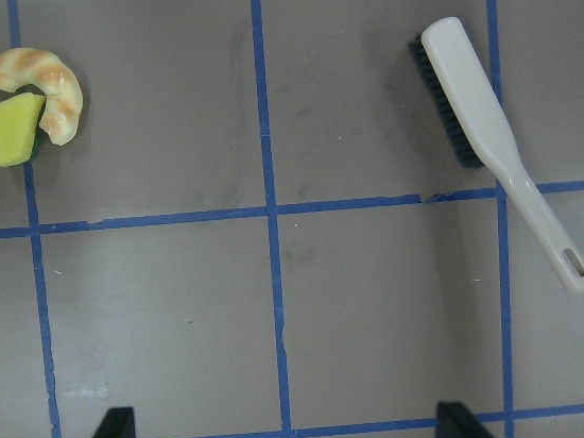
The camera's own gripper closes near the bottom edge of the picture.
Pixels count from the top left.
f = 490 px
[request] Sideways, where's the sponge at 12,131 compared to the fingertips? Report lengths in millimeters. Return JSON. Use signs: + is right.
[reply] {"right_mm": -240}
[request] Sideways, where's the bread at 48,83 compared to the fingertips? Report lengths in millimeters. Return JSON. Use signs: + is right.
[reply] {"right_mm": -204}
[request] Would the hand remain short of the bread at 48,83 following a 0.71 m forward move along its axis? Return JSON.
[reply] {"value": false}
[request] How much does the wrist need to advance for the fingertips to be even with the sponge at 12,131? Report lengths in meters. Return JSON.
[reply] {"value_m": 0.329}
